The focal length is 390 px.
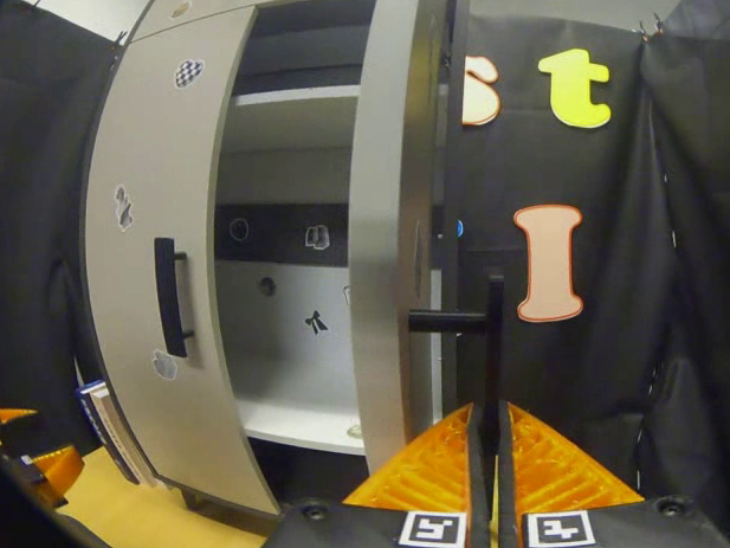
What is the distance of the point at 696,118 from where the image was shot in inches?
19.81

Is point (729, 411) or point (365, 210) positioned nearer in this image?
point (365, 210)

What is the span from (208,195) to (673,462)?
48.43 inches

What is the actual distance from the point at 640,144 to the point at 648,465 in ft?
3.638

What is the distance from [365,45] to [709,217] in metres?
0.771

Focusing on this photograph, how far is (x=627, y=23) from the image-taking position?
2.320 ft

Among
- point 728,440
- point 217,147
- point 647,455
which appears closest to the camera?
point 217,147

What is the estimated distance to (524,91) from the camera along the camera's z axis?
0.832 m

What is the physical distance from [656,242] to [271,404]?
97.9cm

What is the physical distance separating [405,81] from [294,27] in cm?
48.9

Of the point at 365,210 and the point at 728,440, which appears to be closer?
the point at 365,210

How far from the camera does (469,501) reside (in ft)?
0.250

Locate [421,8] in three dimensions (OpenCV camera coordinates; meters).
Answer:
(0.011, -0.104, 0.103)

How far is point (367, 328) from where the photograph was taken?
0.357 ft

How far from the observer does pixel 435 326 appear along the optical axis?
0.418ft

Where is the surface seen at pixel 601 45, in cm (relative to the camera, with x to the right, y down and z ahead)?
(62.7, -76.5, 75.1)

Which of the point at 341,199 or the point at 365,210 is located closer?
the point at 365,210

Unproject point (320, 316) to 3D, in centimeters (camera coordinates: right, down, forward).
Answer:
(-8.9, 9.2, 72.9)

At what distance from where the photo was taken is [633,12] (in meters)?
0.689

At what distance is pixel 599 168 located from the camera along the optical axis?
814 mm

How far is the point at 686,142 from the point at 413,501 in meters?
0.923

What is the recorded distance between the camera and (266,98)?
391mm

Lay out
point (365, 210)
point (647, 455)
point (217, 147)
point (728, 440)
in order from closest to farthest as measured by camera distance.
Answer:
point (365, 210) → point (217, 147) → point (728, 440) → point (647, 455)
